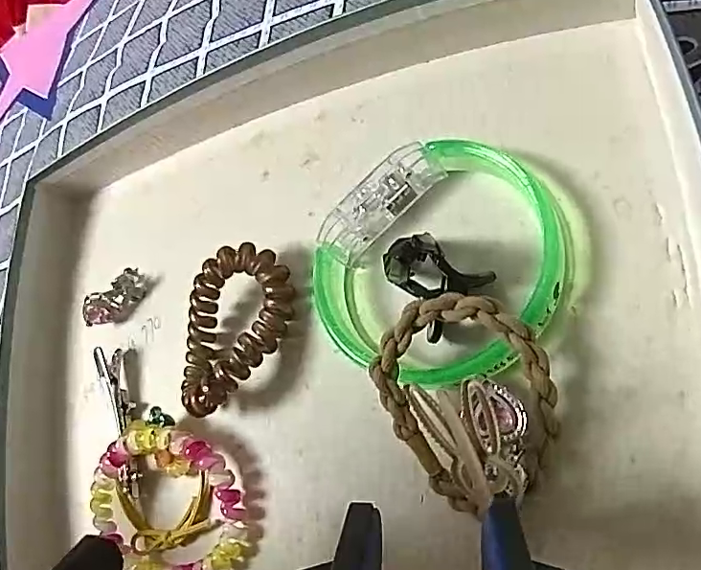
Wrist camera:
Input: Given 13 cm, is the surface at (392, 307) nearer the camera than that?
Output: no
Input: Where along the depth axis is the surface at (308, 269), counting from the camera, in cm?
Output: around 20.6 cm
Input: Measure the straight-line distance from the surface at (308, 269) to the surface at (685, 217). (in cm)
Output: around 12.4 cm
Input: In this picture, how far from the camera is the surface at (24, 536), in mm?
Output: around 231 mm
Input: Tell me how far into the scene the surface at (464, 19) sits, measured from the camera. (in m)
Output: around 0.188 m
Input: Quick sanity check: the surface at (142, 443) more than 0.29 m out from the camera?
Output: no
